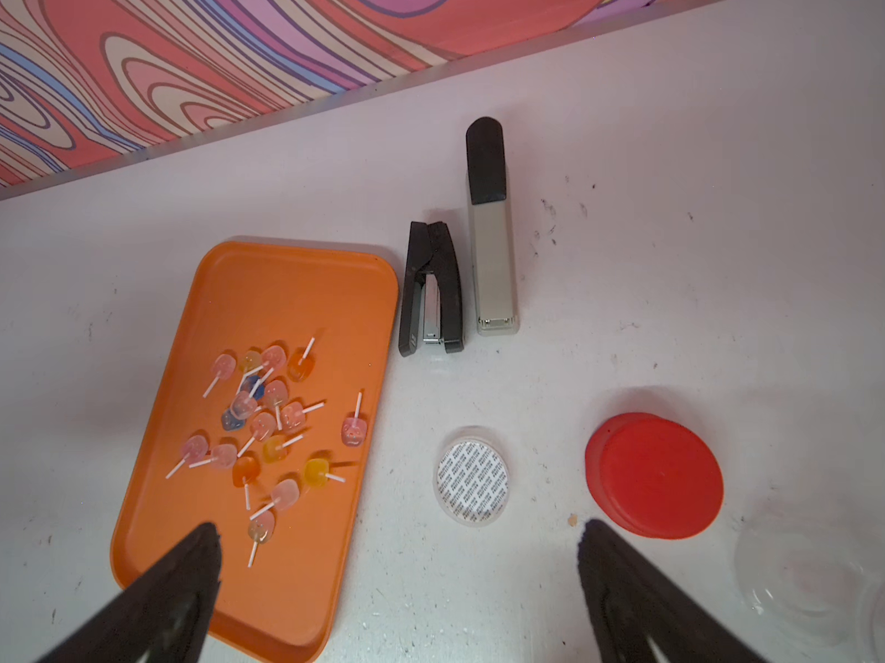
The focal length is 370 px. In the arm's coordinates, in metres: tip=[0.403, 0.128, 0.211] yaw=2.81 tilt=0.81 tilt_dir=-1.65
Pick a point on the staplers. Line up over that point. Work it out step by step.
Staplers: at (431, 287)
Where the gripper would land: (472, 488)
Offset right in the image ≈ -0.024 m
Offset up in the image ≈ 0.142 m
Image right, in the arm's axes = (cos(yaw), sin(yaw)) = (cos(2.81), sin(2.81)) = (-0.946, 0.326)
Image up, in the arm's axes = (-sin(yaw), cos(yaw)) = (-0.326, -0.946)
Move = offset right × image right + offset up × image up = -0.024 × (-0.946, 0.326) + 0.142 × (-0.326, -0.946) = (-0.024, -0.142) m
Goal = tip + move = (0.403, 0.128) + (-0.024, -0.142) = (0.379, -0.014) m
Distance to move = √((-0.024)² + (-0.142)²) = 0.144 m
Already lined up (within 0.02 m)? 0.144 ≥ 0.02, so no
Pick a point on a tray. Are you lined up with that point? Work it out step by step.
Tray: at (292, 275)
Where the gripper would land: (472, 488)
Offset right in the image ≈ -0.163 m
Offset up in the image ≈ 0.176 m
Image right, in the arm's axes = (cos(yaw), sin(yaw)) = (cos(2.81), sin(2.81)) = (-0.946, 0.326)
Image up, in the arm's axes = (-sin(yaw), cos(yaw)) = (-0.326, -0.946)
Move = offset right × image right + offset up × image up = -0.163 × (-0.946, 0.326) + 0.176 × (-0.326, -0.946) = (0.097, -0.220) m
Goal = tip + move = (0.403, 0.128) + (0.097, -0.220) = (0.500, -0.092) m
Distance to move = √(0.097² + (-0.220)²) = 0.240 m
Lined up (within 0.02 m)? 0.240 ≥ 0.02, so no
